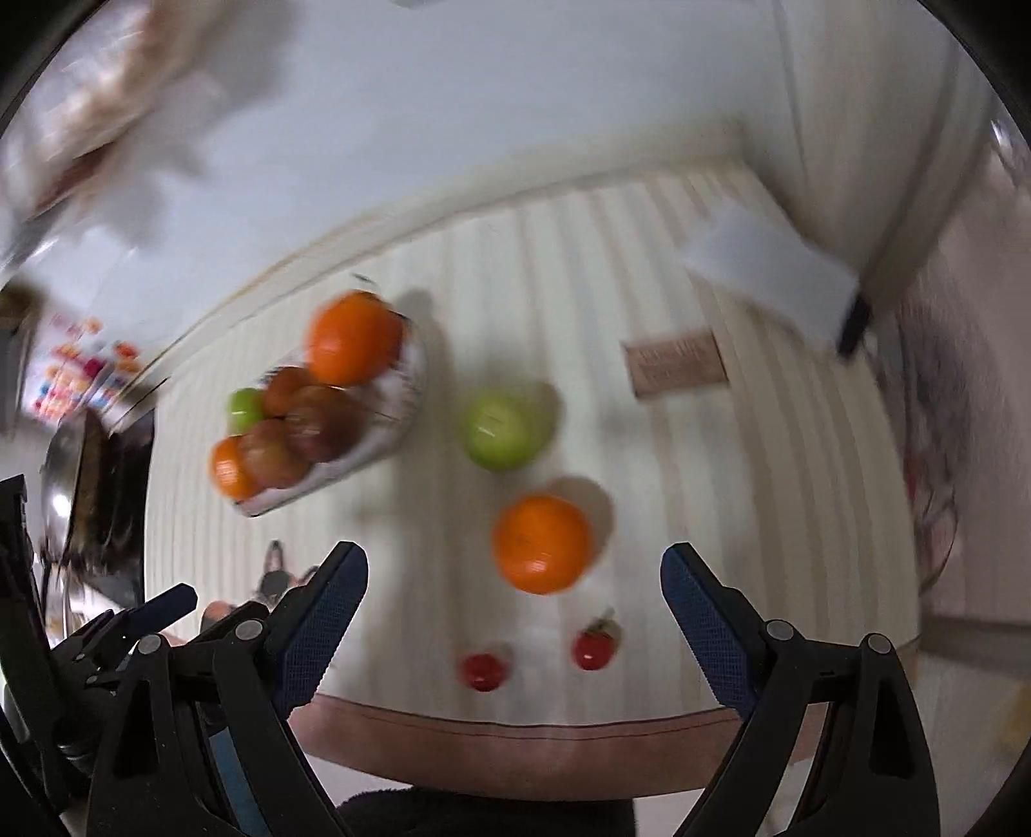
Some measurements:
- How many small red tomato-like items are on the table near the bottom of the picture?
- Two
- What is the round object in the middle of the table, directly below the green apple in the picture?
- An orange.
- Guess how far the loose green apple near (500,430) is from the lens. [centimetres]
- 24.6 cm
- Compute the depth of the loose orange near (543,543) in camera coordinates. [centimetres]
- 22.4 cm
- For a two-finger grasp, how wide is the loose orange near (543,543) in centimetres?
- 6.3 cm
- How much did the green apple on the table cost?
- Can't tell from the photo.
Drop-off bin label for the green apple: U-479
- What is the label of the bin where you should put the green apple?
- U-479
